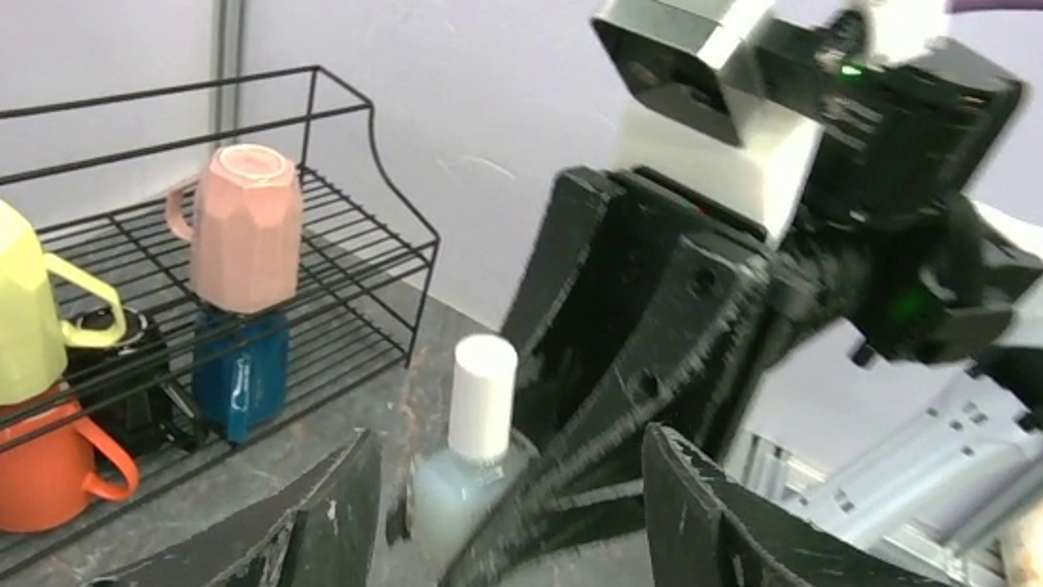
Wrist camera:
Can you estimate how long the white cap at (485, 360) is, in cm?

3 cm.

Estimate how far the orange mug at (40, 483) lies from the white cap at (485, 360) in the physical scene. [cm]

47 cm.

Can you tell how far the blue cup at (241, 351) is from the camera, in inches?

24 in.

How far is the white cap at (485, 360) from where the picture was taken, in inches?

7 in.

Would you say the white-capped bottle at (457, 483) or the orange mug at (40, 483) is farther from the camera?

The orange mug.

